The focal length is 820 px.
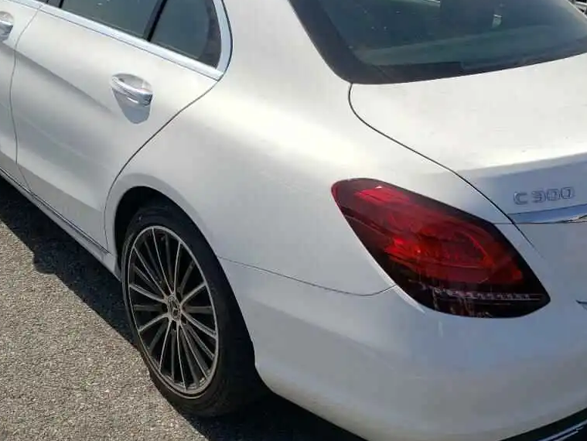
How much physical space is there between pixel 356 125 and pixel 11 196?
114 inches

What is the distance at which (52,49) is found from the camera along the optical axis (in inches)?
129

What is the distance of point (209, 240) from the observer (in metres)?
2.46

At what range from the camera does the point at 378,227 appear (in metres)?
2.04

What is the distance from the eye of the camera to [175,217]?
8.68 feet

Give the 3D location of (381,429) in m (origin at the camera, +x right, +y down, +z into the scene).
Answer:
(0.23, 0.54, 2.17)

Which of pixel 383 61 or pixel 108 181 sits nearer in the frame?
pixel 383 61

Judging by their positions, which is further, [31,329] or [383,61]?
[31,329]

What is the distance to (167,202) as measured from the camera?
2.70 m

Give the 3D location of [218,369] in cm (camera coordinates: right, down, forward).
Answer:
(-24, 47, 262)

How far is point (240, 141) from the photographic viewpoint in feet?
7.83

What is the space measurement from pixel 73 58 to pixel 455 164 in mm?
1761

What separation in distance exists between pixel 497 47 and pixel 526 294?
103 centimetres

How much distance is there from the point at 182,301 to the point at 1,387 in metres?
0.80

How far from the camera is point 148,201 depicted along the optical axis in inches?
111

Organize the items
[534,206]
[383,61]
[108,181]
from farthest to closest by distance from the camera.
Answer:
[108,181] → [383,61] → [534,206]

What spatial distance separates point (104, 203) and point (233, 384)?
0.86 meters

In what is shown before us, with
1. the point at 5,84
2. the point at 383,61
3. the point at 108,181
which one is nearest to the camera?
the point at 383,61

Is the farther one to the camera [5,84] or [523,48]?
[5,84]

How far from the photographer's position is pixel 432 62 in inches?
100

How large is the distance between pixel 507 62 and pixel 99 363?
1868mm

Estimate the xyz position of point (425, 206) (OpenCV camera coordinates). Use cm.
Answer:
(32, -3, 200)

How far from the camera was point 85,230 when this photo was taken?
3.23m
